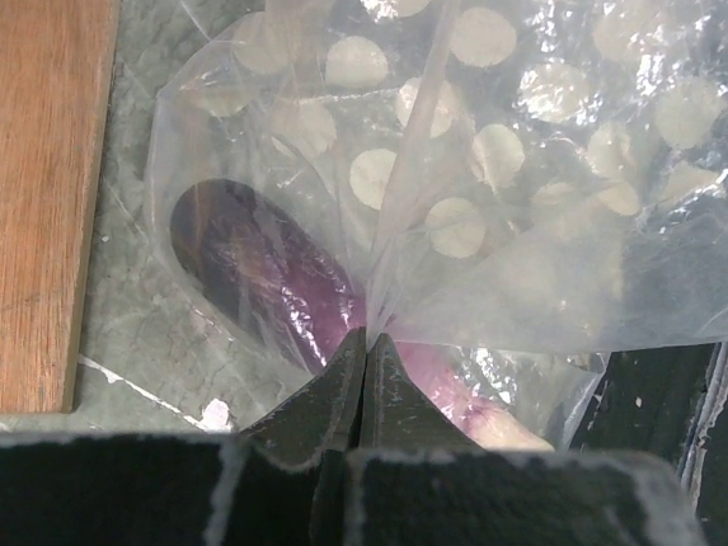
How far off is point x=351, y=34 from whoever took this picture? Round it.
24 cm.
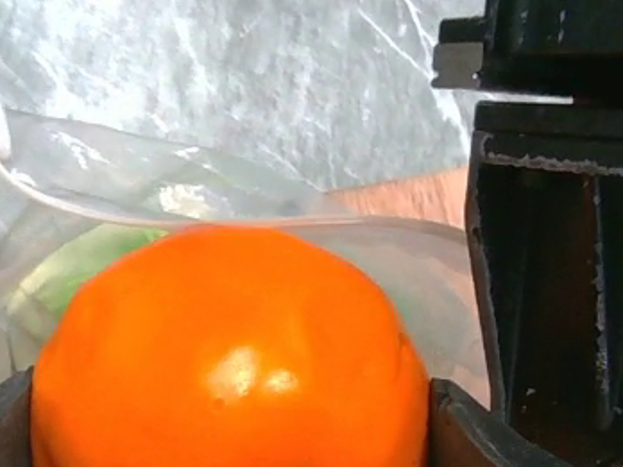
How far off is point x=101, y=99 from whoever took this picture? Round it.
38 cm.
